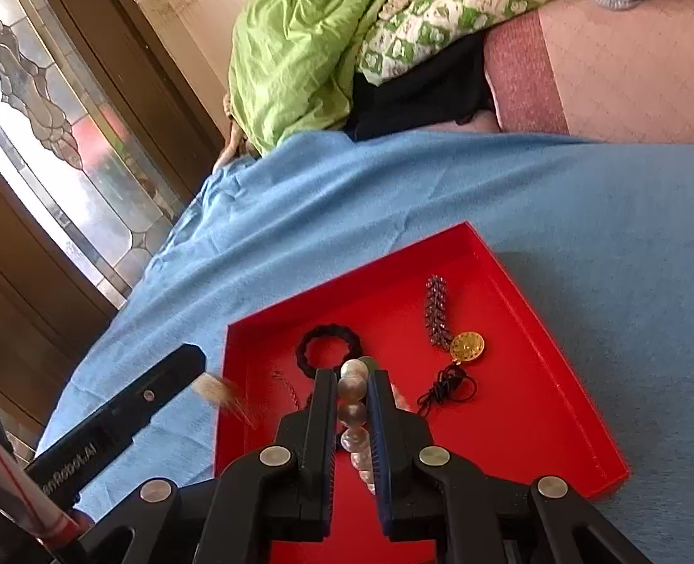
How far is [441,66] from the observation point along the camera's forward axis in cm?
48.0

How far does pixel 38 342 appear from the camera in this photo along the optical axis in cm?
70.2

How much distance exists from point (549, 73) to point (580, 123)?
7.3cm

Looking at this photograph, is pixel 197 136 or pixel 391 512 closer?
pixel 391 512

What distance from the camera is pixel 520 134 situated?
16.42 inches

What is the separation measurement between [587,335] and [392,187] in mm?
300

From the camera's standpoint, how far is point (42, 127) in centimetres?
67.9

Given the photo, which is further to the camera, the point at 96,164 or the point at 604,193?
the point at 96,164

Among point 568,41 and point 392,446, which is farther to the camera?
point 568,41

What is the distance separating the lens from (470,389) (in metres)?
0.24

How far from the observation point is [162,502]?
6.0cm

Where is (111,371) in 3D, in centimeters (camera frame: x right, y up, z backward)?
(-30.8, -11.8, -42.6)

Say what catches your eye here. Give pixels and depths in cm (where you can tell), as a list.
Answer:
- red tray (529, 424): 20.2 cm
- pearl strand (352, 412)
- glass-panelled door (14, 98)
- gold pendant (218, 390)
- purple bead strand (437, 312)

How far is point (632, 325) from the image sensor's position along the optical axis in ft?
0.69

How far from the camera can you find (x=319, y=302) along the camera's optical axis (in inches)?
13.39

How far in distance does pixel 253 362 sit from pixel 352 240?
0.17 m

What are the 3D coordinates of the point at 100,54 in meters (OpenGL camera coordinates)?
(-0.673, 0.622, -0.754)

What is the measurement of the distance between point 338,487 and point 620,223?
0.31 metres
